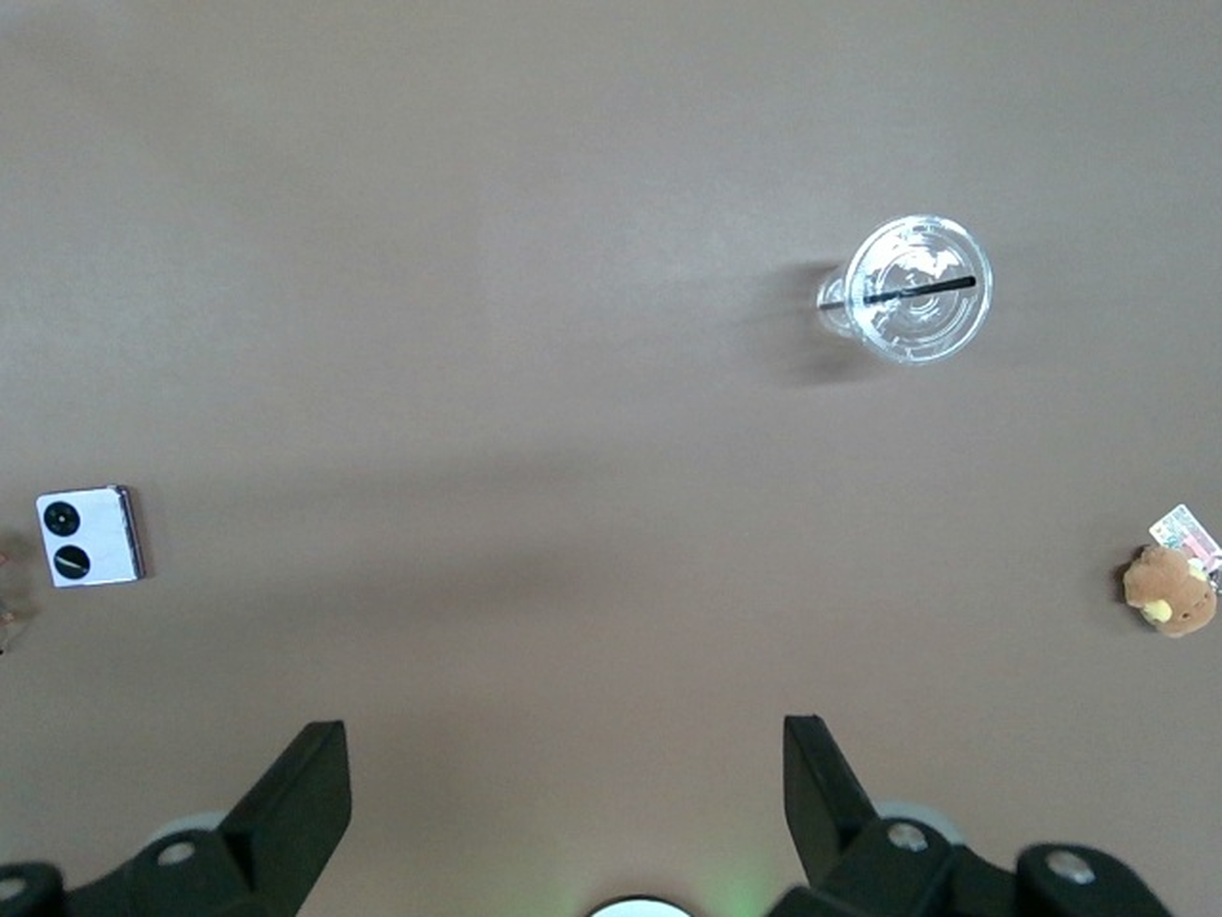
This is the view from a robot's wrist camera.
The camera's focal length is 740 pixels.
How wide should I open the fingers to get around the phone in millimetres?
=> About 79 mm.
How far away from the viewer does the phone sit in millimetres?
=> About 643 mm.
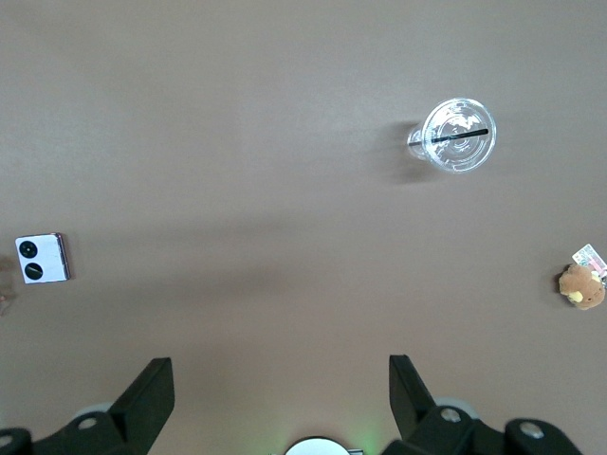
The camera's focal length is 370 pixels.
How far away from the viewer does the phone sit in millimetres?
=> About 638 mm.
